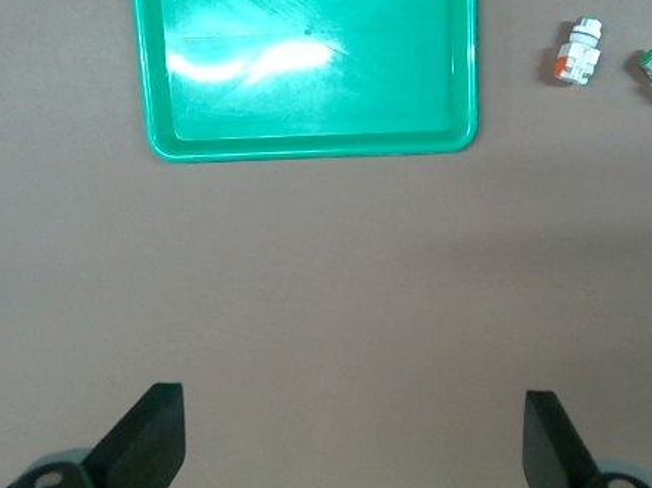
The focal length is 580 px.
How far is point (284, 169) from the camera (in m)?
0.618
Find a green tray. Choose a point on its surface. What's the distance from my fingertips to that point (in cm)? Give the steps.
Where the fingertips would meet: at (354, 423), depth ≈ 16.4 cm
Green tray: at (311, 20), depth ≈ 59.1 cm
Ahead = object depth − fingertip depth = 59.1 − 16.4 = 42.7 cm
Right of the fingertips ≈ -7.2 cm
Down from the fingertips ≈ -25.1 cm
Straight-line distance = √(ahead² + right² + down²) = √(42.7² + (-7.2)² + (-25.1)²) = 50.1 cm
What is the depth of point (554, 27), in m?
0.598
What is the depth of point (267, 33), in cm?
59.3
